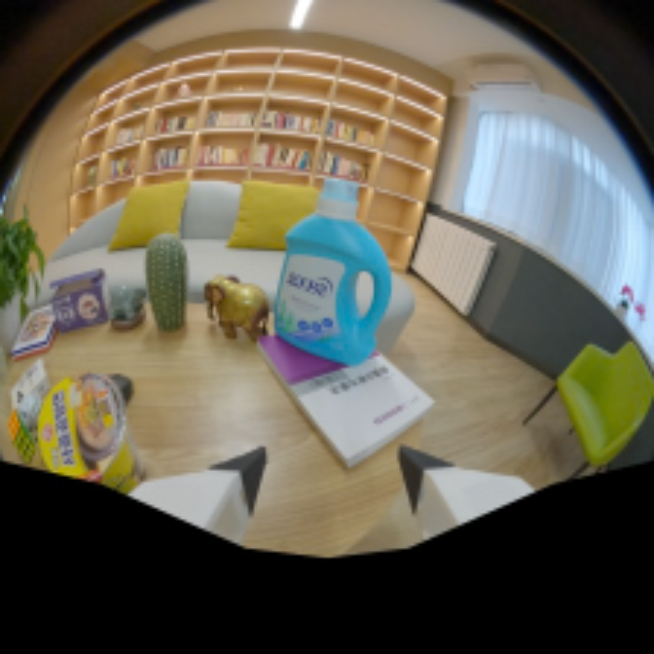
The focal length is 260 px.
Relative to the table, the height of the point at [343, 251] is 20.2 centimeters.
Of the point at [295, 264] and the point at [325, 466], the point at [325, 466] is lower.
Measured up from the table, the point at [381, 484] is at 0.0 centimeters.
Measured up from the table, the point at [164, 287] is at 9.9 centimeters.
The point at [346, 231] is 22.8 centimeters above the table.
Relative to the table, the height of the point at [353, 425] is 1.6 centimeters.
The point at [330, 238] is 21.4 centimeters above the table.
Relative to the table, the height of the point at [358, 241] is 21.8 centimeters.
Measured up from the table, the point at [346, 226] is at 23.5 centimeters.
